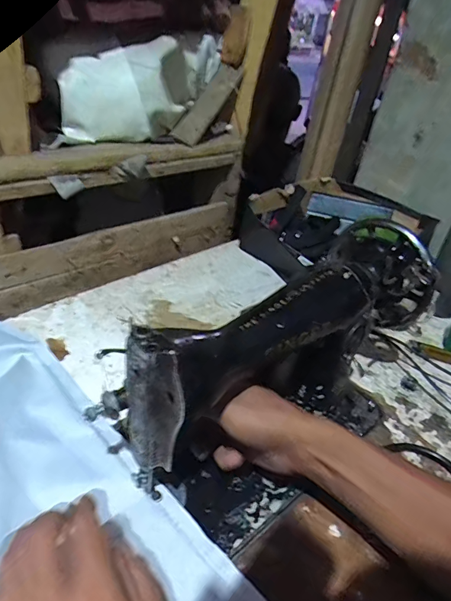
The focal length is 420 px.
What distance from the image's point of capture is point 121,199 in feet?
2.695

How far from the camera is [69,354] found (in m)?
0.539

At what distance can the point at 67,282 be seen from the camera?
0.765 m

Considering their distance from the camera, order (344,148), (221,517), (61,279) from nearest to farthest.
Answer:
(221,517)
(61,279)
(344,148)

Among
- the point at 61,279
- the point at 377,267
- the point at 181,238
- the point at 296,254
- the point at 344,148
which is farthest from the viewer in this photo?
the point at 344,148

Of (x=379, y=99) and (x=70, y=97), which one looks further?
(x=379, y=99)

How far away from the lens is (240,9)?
2.541 ft

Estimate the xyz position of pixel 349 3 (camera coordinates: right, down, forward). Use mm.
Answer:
(249, -598, 841)

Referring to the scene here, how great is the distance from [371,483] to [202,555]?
0.155 metres

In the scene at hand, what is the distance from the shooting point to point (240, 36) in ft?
2.642

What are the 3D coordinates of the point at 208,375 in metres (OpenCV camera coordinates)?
(-0.013, 0.060, 0.334)

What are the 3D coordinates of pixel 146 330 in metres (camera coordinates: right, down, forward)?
(-0.057, 0.022, 0.303)

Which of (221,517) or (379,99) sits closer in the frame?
(221,517)

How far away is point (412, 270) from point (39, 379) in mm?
434

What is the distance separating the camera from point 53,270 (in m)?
0.734

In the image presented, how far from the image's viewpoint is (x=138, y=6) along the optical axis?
701mm

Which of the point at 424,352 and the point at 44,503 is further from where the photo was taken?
the point at 424,352

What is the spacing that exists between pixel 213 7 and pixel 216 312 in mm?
584

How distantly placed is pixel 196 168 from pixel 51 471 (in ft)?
2.005

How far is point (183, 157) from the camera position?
31.36 inches

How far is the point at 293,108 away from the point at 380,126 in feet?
1.465

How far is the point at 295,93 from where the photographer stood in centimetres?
133.6

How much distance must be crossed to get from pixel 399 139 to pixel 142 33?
611 millimetres
